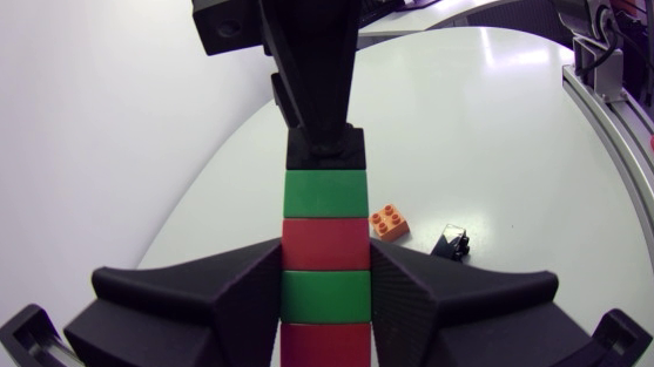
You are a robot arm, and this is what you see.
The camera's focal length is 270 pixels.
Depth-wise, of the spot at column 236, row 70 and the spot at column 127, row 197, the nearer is the spot at column 127, row 197.
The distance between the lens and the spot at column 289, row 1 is 0.096 m.
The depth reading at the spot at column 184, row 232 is 0.501 m.
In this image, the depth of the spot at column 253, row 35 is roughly 0.154 m.
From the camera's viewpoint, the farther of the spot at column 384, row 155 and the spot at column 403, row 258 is the spot at column 384, row 155.
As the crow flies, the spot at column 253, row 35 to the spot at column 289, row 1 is 0.069 m.
